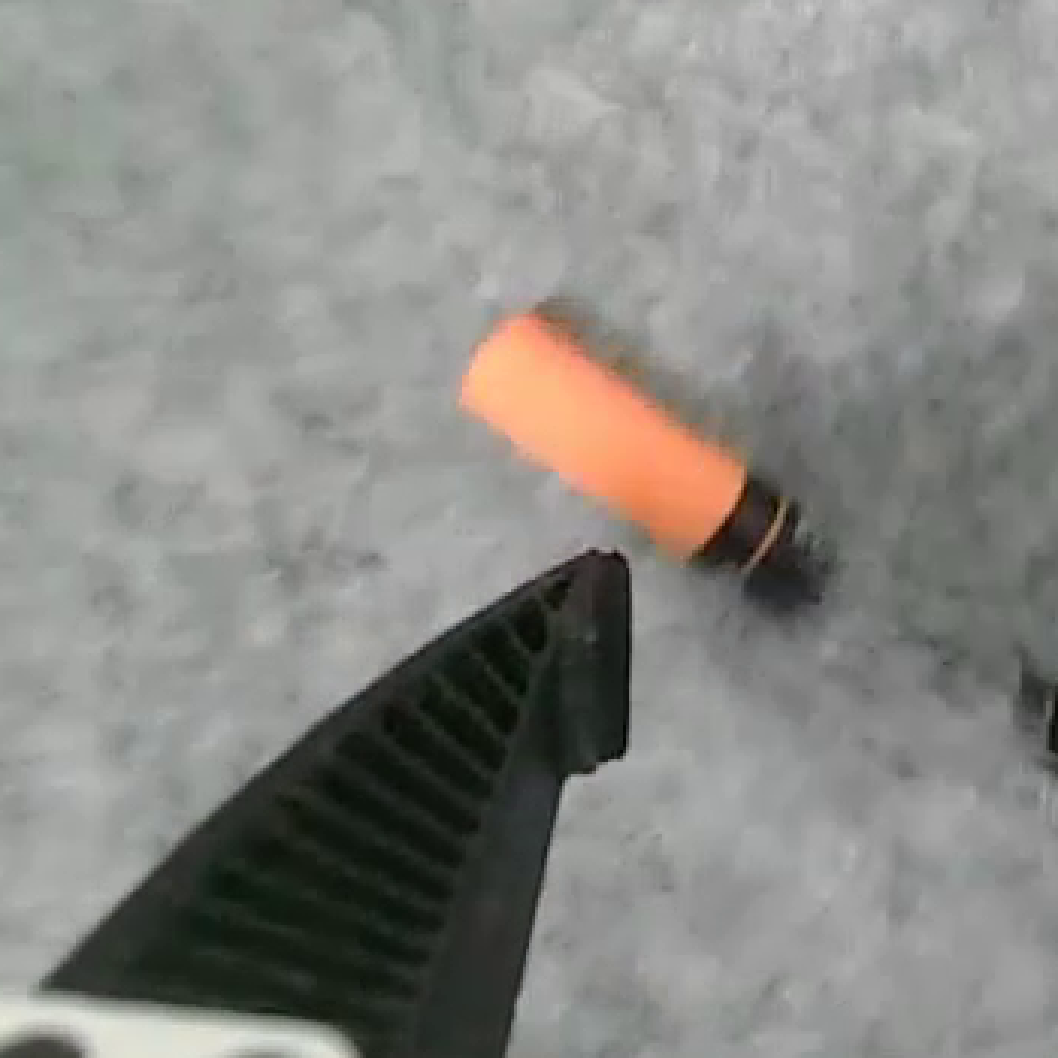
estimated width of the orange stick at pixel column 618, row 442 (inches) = 0.4
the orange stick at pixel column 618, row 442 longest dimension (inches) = 1.7
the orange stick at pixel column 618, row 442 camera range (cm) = 12.5
